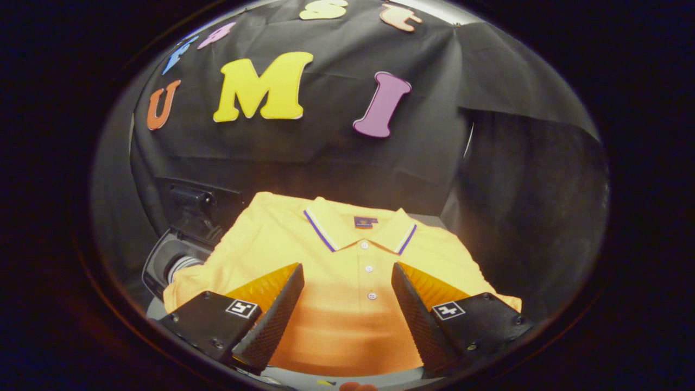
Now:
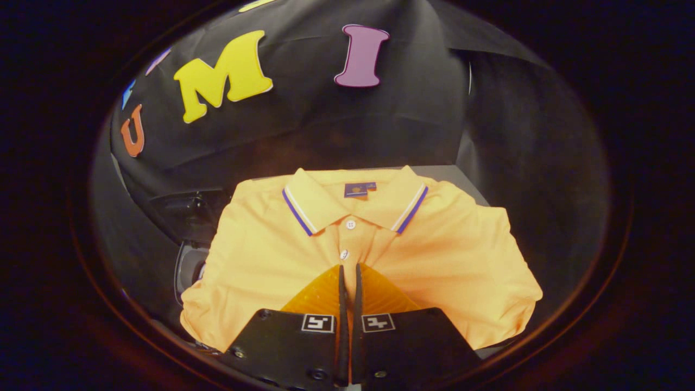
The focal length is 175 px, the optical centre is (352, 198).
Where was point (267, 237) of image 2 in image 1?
[278, 240]
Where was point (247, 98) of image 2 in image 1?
[277, 119]
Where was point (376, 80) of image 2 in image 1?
[387, 132]
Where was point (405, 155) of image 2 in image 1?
[396, 205]
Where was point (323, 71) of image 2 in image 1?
[346, 114]
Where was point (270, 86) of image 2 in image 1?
[300, 114]
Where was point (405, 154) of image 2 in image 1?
[396, 204]
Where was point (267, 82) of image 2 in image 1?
[299, 110]
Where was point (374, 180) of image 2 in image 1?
[376, 216]
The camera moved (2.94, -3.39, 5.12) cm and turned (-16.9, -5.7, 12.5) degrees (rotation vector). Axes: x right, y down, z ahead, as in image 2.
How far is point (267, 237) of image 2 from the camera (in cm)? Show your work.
In image 1: (278, 240)
Lens distortion: too large to triangulate
Estimated depth ≈ 17.2 cm
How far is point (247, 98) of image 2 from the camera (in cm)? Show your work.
In image 1: (277, 119)
Lens distortion: too large to triangulate
Estimated depth ≈ 36.7 cm
